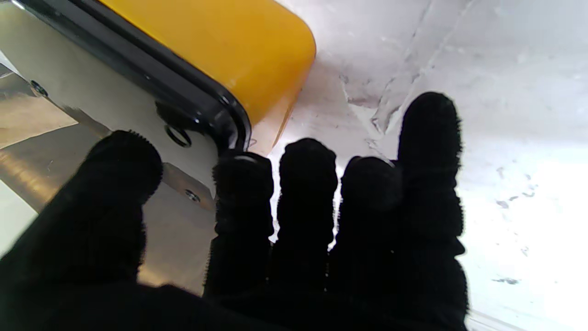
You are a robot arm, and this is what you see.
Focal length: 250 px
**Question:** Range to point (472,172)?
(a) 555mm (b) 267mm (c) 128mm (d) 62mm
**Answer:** (c) 128mm

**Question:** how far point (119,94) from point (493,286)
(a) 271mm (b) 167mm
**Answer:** (a) 271mm

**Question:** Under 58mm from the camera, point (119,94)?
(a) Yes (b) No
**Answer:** (b) No

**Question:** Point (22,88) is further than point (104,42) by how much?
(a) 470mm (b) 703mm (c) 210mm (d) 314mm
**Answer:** (a) 470mm

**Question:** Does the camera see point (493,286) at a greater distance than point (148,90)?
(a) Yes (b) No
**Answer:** (a) Yes

